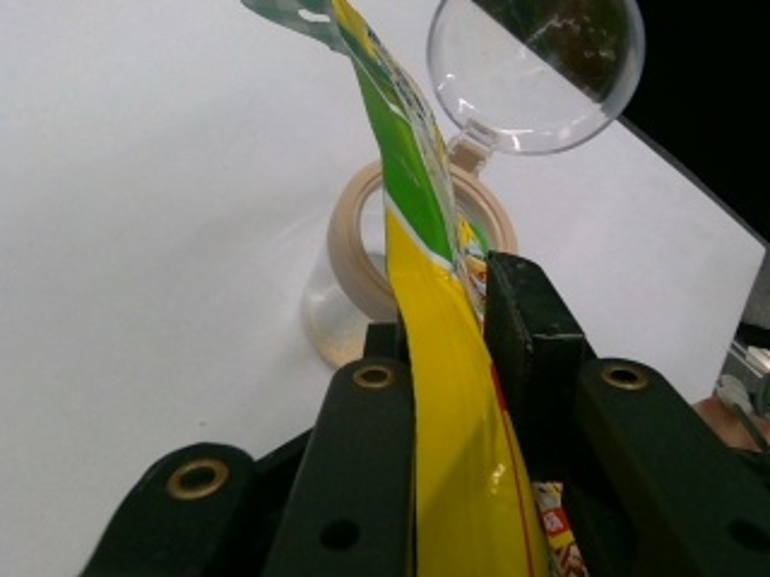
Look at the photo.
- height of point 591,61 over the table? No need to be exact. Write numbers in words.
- fifteen centimetres
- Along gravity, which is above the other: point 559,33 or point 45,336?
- point 559,33
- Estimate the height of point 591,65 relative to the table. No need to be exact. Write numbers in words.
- fifteen centimetres
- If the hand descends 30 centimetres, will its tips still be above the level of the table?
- no
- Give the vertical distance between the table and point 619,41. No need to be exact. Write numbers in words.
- sixteen centimetres
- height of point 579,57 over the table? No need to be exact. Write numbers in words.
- fifteen centimetres
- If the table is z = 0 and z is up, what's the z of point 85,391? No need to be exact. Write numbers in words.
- zero centimetres
